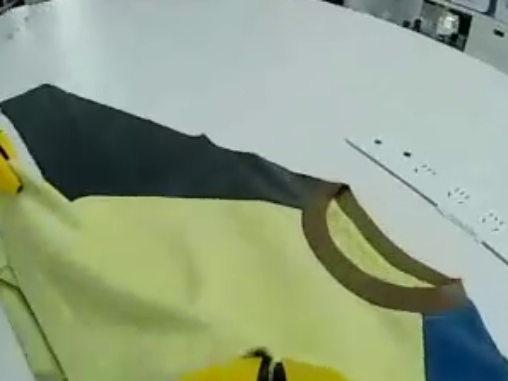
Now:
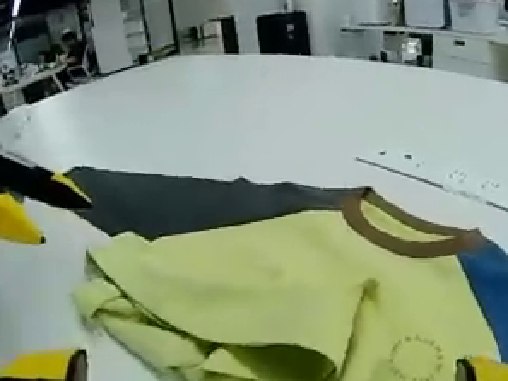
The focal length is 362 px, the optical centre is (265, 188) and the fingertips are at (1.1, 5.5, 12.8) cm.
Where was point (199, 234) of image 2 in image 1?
[128, 202]
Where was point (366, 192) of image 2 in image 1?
[341, 191]
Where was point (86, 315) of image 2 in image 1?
out of view
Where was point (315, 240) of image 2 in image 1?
[258, 244]
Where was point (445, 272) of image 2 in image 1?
[401, 333]
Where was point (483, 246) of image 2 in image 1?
[458, 307]
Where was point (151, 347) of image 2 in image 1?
[30, 342]
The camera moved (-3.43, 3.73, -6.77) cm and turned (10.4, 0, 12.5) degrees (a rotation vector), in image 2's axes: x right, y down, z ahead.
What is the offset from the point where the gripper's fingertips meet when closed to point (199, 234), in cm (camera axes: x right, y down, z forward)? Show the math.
In image 1: (128, 202)
Lens distortion: small
With the camera's turn undone = (128, 202) rotated by (-10.4, 0, -12.5) degrees = (137, 299)
Parallax in y = 299 - 234 = 65 px
Pixels from centre = 299 - 188 = 111 px
Depth = (focal length · move down - pixels from centre · move ahead) / parallax = (362 · 3.73 - 111 · (-6.77)) / 65 = (1350.26 - (-751.47)) / 65 = 2101.73 / 65 = 32.3 cm
Right of the camera ≈ -6.1 cm
Down from the camera ≈ 4.2 cm
Offset = (right, down, depth) - fingertips = (-6.1, 4.2, 32.3) - (1.1, 5.5, 12.8) = (-7.2, -1.3, 19.5) cm
Would the fingertips close on that exact spot? no
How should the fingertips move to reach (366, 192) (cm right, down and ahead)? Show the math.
In image 1: (341, 191)
Lens distortion: small
With the camera's turn undone = (341, 191) rotated by (-10.4, 0, -12.5) degrees = (348, 240)
Parallax in y = 240 - 192 = 48 px
Pixels from centre = 240 - 188 = 52 px
Depth = (focal length · move down - pixels from centre · move ahead) / parallax = (362 · 3.73 - 52 · (-6.77)) / 48 = (1350.26 - (-352.04)) / 48 = 1702.3 / 48 = 35.5 cm
Right of the camera ≈ 10.2 cm
Down from the camera ≈ 0.4 cm
Offset = (right, down, depth) - fingertips = (10.2, 0.4, 35.5) - (1.1, 5.5, 12.8) = (9.1, -5.1, 22.7) cm
Would the fingertips close on that exact spot? no
